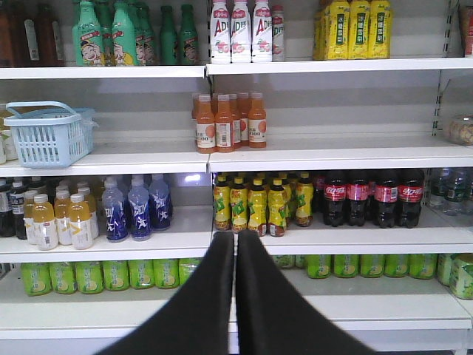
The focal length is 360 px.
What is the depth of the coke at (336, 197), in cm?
106.2
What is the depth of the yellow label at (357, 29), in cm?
96.0
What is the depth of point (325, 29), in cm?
100.6
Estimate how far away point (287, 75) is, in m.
1.212
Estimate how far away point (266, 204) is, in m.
1.075
